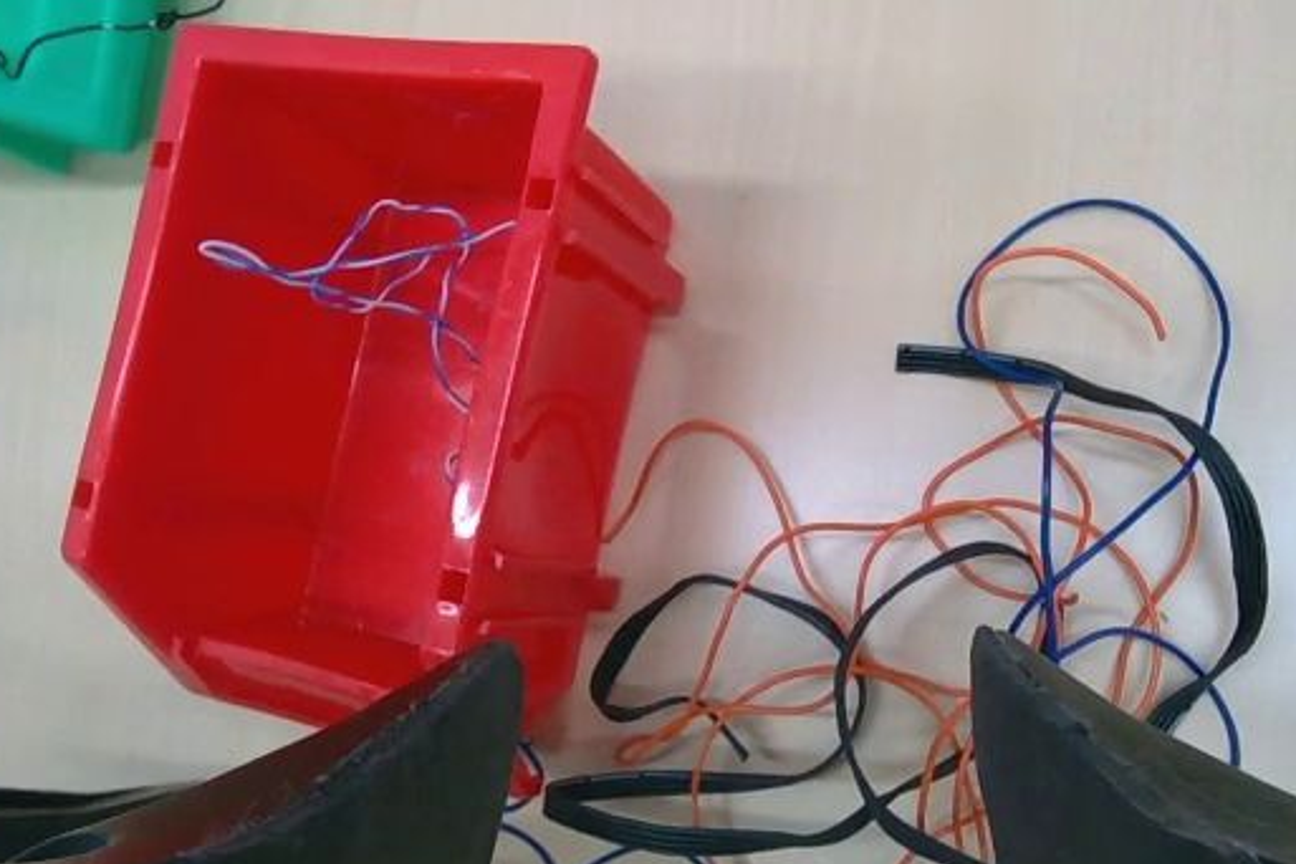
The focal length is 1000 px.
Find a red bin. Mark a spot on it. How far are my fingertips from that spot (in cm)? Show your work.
Where the fingertips would meet: pixel (742, 659), depth ≈ 14.9 cm
Red bin: pixel (294, 516), depth ≈ 30.8 cm
Ahead = object depth − fingertip depth = 30.8 − 14.9 = 15.9 cm
Right of the fingertips ≈ -14.5 cm
Down from the fingertips ≈ -2.3 cm
Distance = √(ahead² + right² + down²) = √(15.9² + (-14.5)² + (-2.3)²) = 21.6 cm
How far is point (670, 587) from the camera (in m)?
0.285
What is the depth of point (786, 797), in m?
0.270
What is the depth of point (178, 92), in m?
0.251
